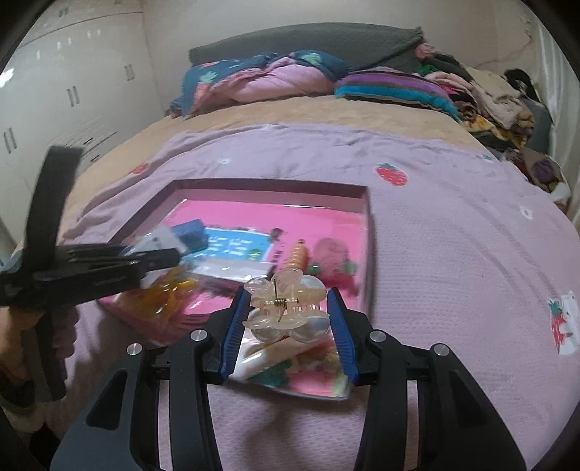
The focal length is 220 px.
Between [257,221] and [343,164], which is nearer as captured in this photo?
[257,221]

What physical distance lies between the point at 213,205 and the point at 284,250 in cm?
15.2

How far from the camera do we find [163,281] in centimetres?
19.3

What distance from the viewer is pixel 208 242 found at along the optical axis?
256mm

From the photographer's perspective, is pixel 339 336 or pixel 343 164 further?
pixel 343 164

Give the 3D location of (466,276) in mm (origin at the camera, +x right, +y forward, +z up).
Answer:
(181, 170, -39)

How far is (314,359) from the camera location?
149 millimetres

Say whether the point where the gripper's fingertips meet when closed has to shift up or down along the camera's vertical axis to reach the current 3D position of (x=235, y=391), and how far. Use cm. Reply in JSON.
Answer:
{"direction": "down", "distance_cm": 7.8}

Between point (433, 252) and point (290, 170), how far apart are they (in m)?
0.253

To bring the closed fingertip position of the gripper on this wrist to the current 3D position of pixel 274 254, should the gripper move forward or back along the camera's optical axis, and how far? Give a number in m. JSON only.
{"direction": "forward", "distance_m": 0.102}

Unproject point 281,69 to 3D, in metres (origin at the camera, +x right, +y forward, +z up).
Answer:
(-0.040, 0.979, 0.944)

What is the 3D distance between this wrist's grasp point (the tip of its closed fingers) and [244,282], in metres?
0.068

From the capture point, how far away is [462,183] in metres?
0.290

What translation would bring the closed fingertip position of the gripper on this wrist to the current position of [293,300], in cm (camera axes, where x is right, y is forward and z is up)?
(0.1, -2.3, 0.6)

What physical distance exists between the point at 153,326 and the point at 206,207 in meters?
0.196

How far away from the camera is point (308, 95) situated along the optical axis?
105.0cm

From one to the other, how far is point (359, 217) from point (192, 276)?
0.660 ft

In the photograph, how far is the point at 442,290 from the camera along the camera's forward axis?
168 millimetres

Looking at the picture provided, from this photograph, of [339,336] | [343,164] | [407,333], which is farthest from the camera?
[343,164]

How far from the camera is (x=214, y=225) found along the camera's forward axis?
28.2 centimetres

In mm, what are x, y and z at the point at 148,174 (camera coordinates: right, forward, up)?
(-340, 448, 154)

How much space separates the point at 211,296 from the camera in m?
0.200

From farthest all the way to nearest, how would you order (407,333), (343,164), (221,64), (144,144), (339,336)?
1. (221,64)
2. (144,144)
3. (343,164)
4. (407,333)
5. (339,336)

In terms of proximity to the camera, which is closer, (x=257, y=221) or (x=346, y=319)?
(x=346, y=319)

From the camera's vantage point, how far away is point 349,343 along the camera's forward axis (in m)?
0.076

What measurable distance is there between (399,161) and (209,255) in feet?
1.163

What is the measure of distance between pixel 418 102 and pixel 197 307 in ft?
3.722
